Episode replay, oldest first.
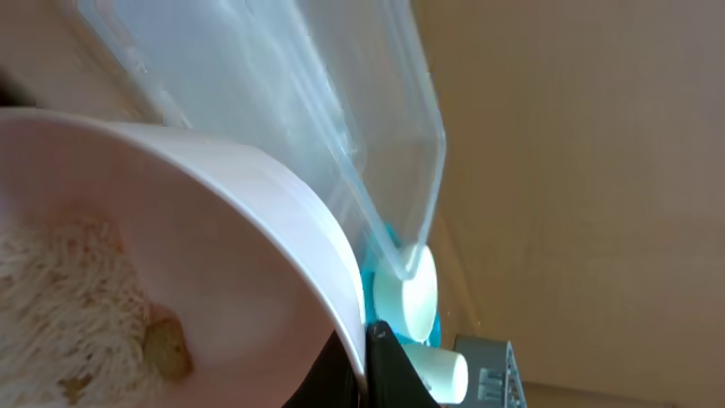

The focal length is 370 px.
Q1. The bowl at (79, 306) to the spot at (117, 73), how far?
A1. 14.5 centimeters

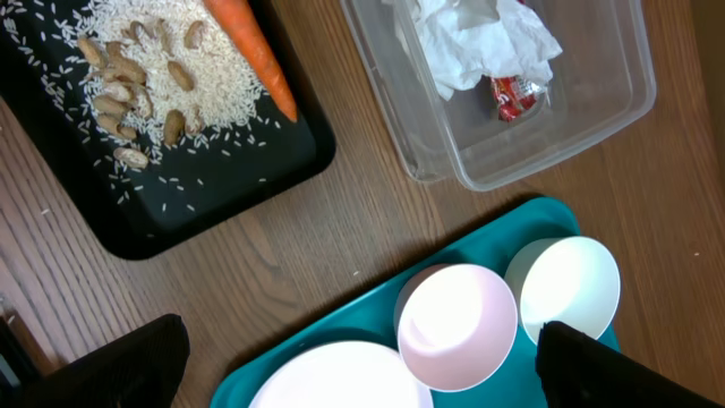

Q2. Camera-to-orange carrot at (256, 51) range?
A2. 28.4 centimeters

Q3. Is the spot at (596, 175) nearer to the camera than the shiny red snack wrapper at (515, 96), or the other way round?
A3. the shiny red snack wrapper at (515, 96)

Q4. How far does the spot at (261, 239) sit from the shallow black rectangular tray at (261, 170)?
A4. 6.1 centimeters

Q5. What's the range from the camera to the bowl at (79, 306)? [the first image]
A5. 10.5 centimeters

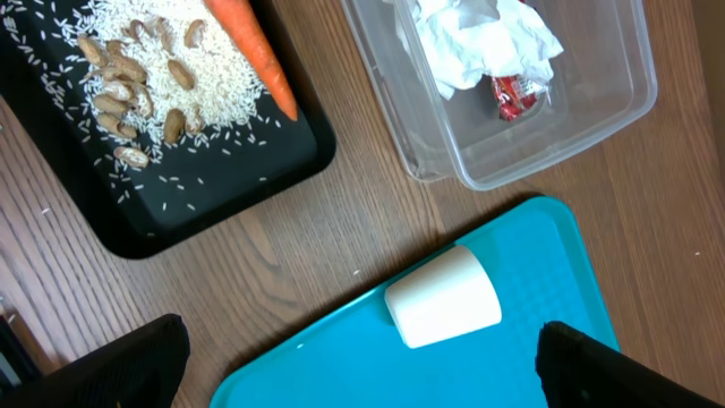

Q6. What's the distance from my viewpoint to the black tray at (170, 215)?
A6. 30.5 centimeters

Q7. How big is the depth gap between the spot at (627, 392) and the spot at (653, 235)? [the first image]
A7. 38.0 centimeters

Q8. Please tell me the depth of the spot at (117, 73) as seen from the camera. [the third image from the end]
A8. 19.7 centimeters

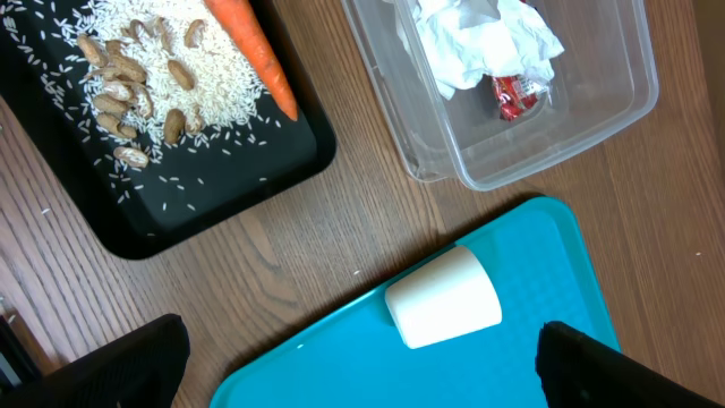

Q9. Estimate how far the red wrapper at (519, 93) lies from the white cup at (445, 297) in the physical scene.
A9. 20.0 centimeters

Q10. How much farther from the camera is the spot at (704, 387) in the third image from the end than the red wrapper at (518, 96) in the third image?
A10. 15.7 centimeters

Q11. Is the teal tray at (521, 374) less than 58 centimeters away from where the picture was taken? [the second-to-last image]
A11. yep

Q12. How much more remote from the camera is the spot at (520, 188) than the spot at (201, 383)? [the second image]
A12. 6.4 centimeters

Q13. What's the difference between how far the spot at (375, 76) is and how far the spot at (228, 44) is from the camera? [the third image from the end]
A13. 4.6 centimeters

